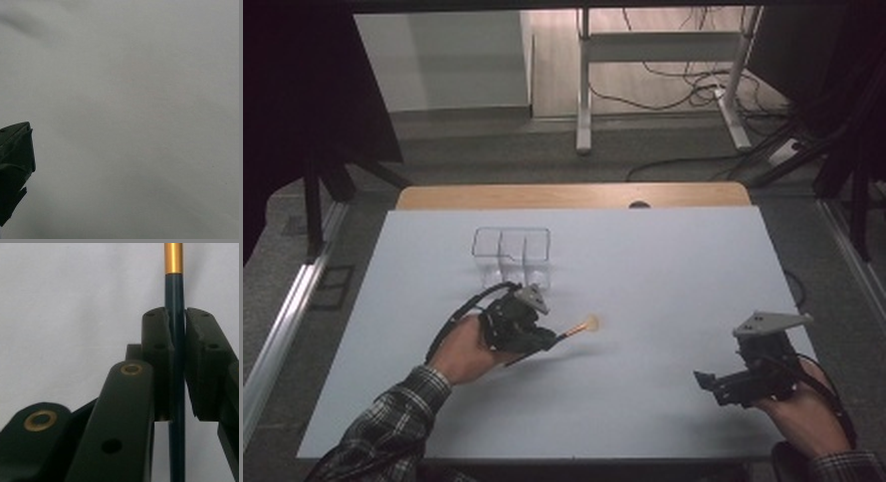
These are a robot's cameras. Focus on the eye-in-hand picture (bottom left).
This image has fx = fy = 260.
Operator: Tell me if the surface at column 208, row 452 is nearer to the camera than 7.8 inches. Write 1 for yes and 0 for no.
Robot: 1
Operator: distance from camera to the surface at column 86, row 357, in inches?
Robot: about 6.1 inches
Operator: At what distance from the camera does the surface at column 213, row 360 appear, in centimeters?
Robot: about 8.0 centimeters
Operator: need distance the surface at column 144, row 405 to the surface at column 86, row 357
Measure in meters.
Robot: about 0.095 meters
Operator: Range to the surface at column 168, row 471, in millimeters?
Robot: about 138 millimeters
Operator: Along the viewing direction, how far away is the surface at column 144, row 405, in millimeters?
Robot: about 65 millimeters
